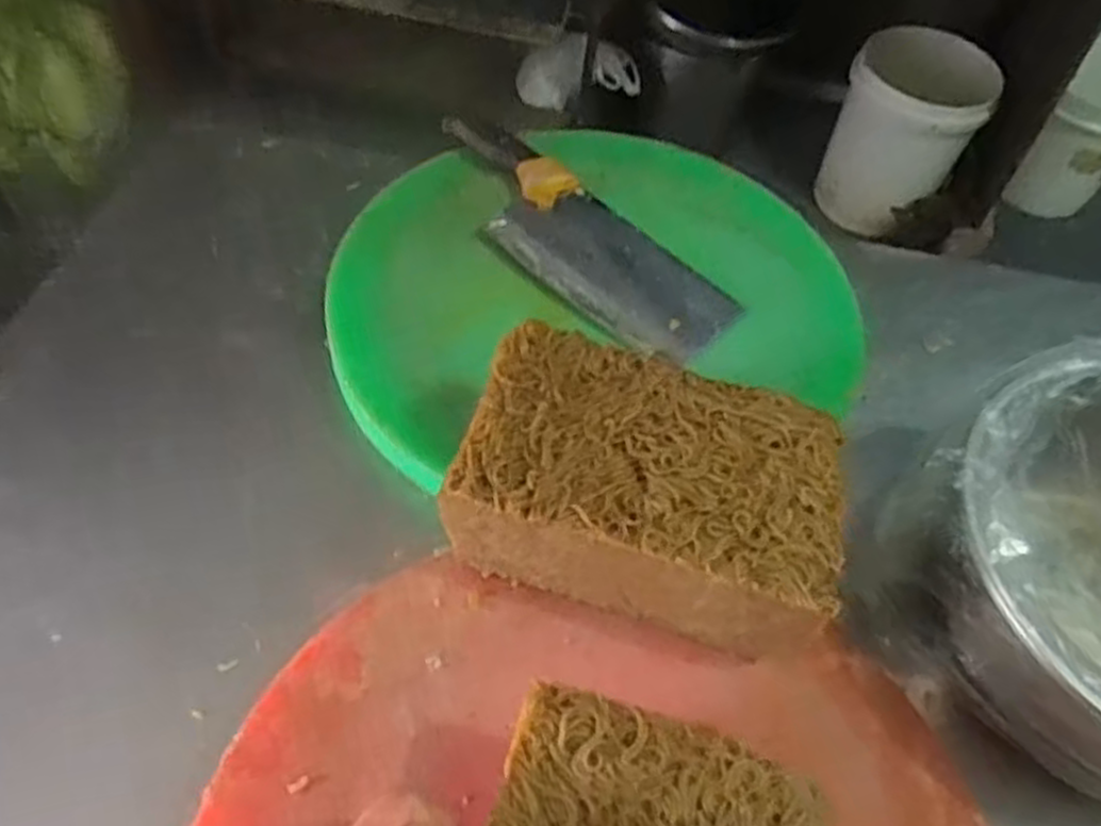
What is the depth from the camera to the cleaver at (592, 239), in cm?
70.7
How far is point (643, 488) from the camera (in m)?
0.475
